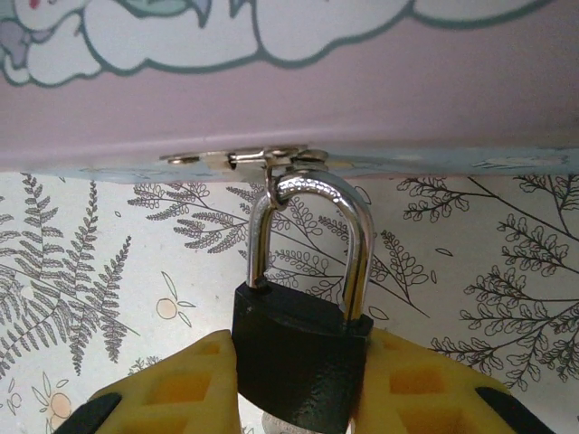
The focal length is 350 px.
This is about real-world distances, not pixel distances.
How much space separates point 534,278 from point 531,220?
1.6cm

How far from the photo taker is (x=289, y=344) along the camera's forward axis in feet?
0.250

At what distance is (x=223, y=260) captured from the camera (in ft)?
0.404

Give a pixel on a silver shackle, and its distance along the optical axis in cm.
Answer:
[312,230], 11.5 cm

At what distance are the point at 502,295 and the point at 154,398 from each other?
0.306 ft

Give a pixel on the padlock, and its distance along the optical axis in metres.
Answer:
(303, 362), 0.076 metres

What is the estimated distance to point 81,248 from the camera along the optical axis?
0.140m

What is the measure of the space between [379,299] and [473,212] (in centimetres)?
3.8

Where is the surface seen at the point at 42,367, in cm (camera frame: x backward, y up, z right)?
(-14.6, -6.3, -10.5)

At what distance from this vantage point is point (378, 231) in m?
0.109

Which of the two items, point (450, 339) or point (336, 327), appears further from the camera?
point (450, 339)

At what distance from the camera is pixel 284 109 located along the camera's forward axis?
0.161ft

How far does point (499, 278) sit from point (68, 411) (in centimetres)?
16.9

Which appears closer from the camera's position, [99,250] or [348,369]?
[348,369]

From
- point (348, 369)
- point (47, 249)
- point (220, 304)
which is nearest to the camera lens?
point (348, 369)

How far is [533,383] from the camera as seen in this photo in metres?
0.098

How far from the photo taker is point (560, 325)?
0.096m

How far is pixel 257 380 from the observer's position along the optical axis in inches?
3.20

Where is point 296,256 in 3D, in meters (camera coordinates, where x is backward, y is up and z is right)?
(-0.116, -0.013, 0.001)
